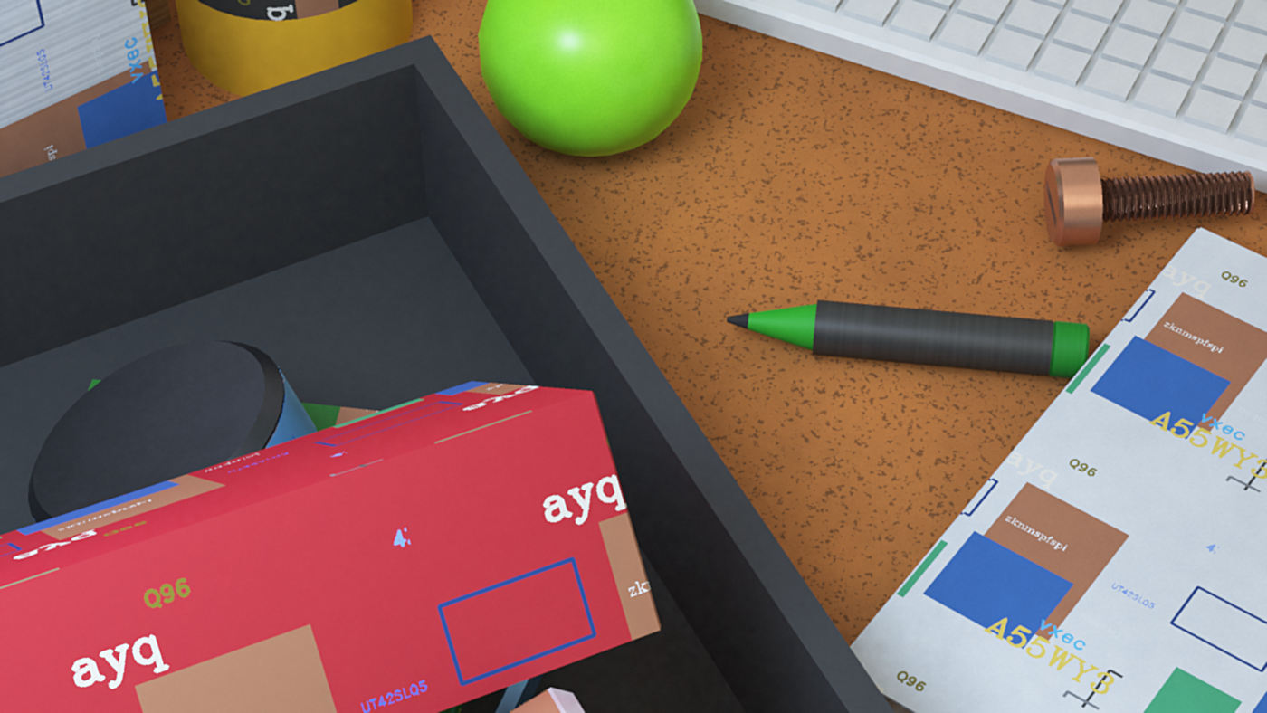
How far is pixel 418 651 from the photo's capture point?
681mm

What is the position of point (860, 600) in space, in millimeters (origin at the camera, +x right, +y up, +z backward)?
(71, -76, -849)

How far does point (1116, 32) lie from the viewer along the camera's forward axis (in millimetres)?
1002

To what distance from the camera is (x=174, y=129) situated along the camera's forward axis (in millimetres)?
887

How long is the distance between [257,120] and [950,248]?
0.806 feet

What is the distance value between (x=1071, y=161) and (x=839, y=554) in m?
0.174

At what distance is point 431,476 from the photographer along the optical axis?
681 mm

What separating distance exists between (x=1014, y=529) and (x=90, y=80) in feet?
1.116

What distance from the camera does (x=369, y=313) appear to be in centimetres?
93.0

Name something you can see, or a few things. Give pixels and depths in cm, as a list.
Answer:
- marker [928,337]: 90.1 cm

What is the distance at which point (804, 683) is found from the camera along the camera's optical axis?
2.482 feet

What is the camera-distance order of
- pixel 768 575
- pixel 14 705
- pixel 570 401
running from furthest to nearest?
pixel 768 575 > pixel 570 401 > pixel 14 705

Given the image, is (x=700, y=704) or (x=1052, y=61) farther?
(x=1052, y=61)

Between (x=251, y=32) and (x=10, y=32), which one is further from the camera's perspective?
(x=251, y=32)

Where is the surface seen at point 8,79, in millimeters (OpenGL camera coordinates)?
(-204, 91, -886)

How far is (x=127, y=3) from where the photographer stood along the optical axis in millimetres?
898

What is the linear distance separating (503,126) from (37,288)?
18.9 centimetres

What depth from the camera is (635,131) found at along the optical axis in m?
0.952
